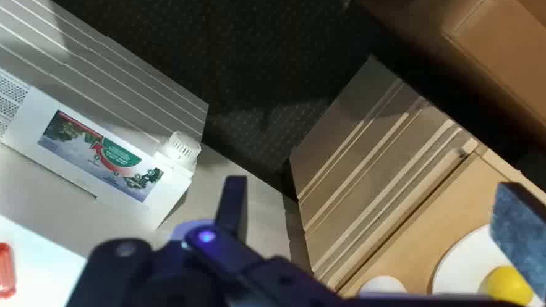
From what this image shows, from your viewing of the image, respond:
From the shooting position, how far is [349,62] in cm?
139.6

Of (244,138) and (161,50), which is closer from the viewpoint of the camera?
(161,50)

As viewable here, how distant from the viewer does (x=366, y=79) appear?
1.223m

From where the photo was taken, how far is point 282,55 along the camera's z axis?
1.384 m

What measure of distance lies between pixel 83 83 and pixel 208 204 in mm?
410

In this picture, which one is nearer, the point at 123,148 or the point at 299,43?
the point at 123,148

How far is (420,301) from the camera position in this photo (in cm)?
9.6

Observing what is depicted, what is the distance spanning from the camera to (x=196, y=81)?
1.409m

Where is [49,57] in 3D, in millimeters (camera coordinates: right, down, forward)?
(-425, -184, 880)

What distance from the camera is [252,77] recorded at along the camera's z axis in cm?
140.9

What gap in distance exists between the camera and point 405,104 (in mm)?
956

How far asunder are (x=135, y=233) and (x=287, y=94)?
0.749 m

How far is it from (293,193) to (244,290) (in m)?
1.450

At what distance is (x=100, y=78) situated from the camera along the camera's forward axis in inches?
37.37

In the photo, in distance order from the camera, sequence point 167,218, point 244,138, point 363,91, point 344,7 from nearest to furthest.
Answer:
point 167,218 → point 363,91 → point 344,7 → point 244,138

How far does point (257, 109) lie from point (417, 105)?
64.7 centimetres

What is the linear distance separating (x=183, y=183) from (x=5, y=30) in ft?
1.429

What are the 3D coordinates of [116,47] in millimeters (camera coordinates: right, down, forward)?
(-394, -267, 1156)

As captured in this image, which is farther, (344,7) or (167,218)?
(344,7)

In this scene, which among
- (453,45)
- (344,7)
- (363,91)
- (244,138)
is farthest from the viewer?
(244,138)

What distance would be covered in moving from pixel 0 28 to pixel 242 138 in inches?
30.62

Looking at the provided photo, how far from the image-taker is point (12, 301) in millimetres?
723

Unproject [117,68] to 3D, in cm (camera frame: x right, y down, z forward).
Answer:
(-35.4, -19.3, 104.4)
